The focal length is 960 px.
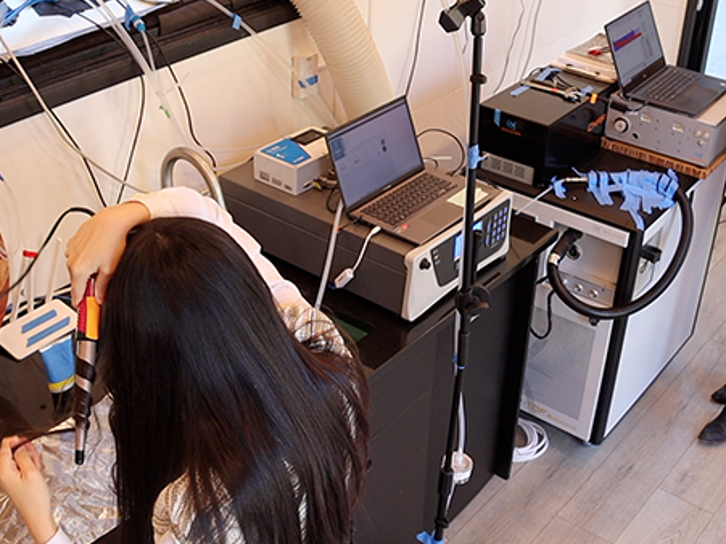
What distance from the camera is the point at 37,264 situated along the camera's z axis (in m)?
1.95

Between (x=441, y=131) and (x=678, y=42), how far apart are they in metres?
1.64

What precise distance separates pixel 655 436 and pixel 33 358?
187 centimetres

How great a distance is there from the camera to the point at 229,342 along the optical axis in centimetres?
118

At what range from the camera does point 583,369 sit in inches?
106

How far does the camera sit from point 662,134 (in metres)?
2.62

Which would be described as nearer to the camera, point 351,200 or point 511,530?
point 351,200

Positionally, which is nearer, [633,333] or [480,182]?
[480,182]

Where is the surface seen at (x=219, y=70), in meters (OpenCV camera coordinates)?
(-0.33, -0.46, 2.18)

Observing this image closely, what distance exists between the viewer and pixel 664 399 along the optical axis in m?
3.03

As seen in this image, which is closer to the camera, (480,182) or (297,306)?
(297,306)

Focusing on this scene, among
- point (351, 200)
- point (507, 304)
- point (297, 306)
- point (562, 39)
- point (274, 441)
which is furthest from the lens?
point (562, 39)

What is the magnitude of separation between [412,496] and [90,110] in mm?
1150

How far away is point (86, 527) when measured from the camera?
1518mm

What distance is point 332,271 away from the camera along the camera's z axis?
6.57 feet

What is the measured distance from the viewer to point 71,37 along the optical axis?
6.20 ft

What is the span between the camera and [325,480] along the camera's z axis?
1.29 m

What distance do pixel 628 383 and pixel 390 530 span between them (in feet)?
3.14

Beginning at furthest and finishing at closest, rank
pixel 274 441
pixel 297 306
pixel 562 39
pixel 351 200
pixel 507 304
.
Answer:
pixel 562 39
pixel 507 304
pixel 351 200
pixel 297 306
pixel 274 441

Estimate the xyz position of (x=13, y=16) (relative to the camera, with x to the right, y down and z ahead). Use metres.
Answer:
(-0.66, -0.48, 1.81)

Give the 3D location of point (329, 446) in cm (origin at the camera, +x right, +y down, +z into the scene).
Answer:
(-5, 24, 130)

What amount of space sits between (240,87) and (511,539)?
1.37 metres

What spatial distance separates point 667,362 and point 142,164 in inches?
73.3
